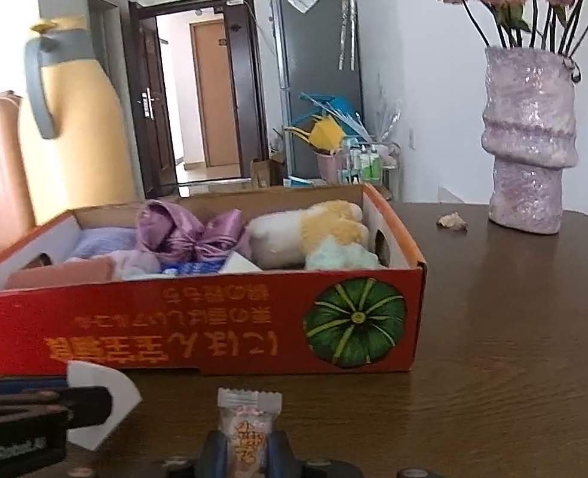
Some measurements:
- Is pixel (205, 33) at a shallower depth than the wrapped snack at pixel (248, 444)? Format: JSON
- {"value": false}
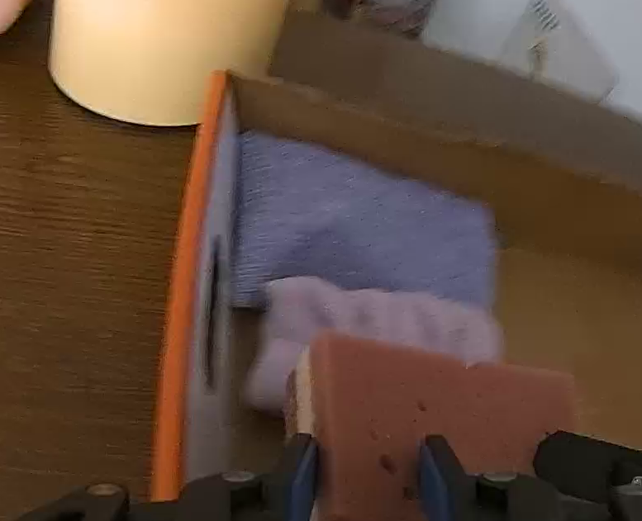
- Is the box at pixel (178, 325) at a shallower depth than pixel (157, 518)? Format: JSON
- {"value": false}
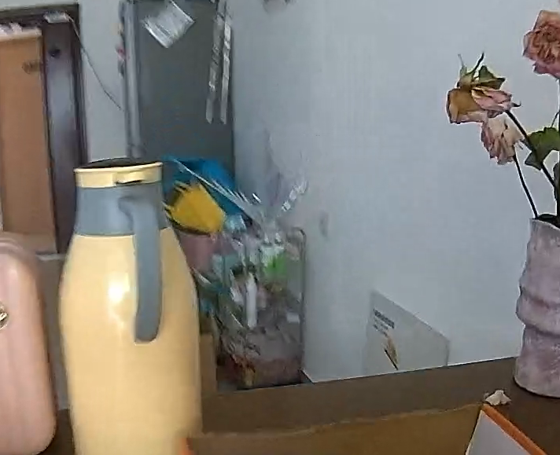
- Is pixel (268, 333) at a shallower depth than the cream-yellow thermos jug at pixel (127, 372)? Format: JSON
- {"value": false}
